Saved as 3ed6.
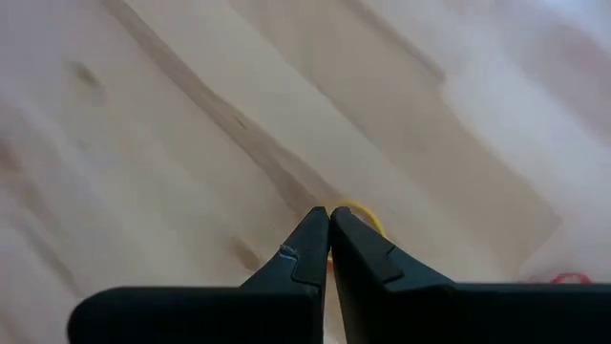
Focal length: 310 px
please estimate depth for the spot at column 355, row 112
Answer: about 17.7 centimetres
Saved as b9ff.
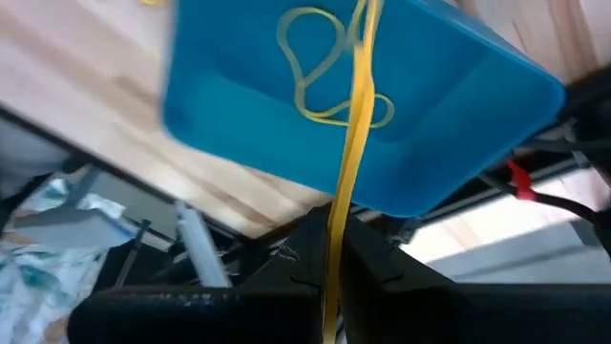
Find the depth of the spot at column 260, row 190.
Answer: about 33.0 centimetres
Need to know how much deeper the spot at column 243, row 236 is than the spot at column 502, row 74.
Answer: about 21.2 centimetres
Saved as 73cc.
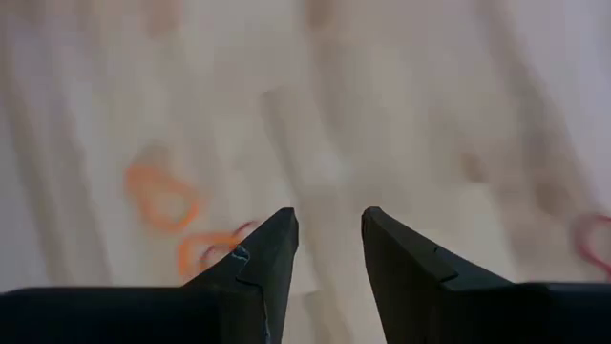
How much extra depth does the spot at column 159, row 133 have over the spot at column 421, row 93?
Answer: about 4.8 centimetres
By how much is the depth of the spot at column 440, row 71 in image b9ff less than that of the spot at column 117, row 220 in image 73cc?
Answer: 6.3 centimetres
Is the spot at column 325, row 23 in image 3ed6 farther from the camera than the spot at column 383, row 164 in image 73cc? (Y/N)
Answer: N
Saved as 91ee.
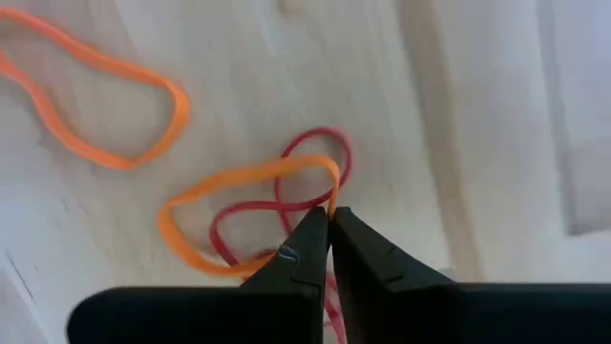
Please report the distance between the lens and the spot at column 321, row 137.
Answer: about 11.1 centimetres
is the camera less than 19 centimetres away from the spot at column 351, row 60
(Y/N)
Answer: Y
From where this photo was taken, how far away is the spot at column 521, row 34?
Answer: about 9.9 centimetres
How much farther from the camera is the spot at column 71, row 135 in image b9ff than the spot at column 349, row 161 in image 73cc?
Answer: 7.0 centimetres
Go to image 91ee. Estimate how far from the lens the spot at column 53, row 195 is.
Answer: about 12.3 centimetres
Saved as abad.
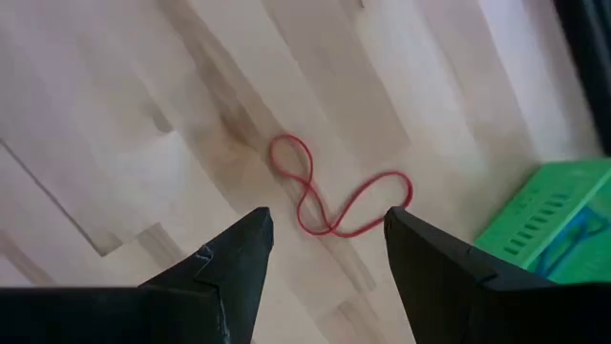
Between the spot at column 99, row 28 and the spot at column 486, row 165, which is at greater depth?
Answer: the spot at column 486, row 165
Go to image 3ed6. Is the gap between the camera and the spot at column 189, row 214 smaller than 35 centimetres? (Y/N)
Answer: Y
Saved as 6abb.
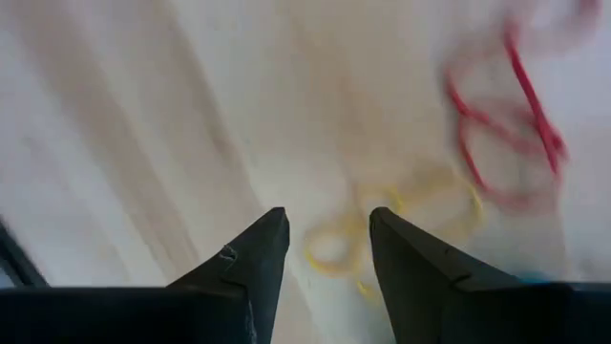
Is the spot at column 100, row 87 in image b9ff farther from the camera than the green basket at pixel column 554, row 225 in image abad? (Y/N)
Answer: Y
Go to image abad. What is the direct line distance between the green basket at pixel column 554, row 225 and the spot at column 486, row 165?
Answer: about 5.9 centimetres
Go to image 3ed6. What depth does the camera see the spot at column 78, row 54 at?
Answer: about 19.0 centimetres
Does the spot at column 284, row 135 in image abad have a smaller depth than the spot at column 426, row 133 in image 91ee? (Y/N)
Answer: N
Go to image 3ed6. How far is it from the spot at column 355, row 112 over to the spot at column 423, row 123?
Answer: about 3.8 centimetres
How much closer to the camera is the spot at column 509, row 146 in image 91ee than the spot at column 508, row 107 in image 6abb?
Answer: 2.4 centimetres
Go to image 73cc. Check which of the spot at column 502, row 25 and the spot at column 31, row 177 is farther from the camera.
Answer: the spot at column 31, row 177
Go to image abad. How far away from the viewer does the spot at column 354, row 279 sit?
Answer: about 23.5 centimetres
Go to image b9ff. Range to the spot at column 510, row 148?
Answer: about 17.5 centimetres
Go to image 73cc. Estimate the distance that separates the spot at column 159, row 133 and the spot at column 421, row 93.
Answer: about 20.9 centimetres
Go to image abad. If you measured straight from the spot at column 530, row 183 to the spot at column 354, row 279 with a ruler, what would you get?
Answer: about 15.4 centimetres
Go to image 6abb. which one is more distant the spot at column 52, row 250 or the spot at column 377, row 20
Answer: the spot at column 52, row 250
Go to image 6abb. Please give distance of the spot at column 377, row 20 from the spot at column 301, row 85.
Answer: about 4.0 centimetres
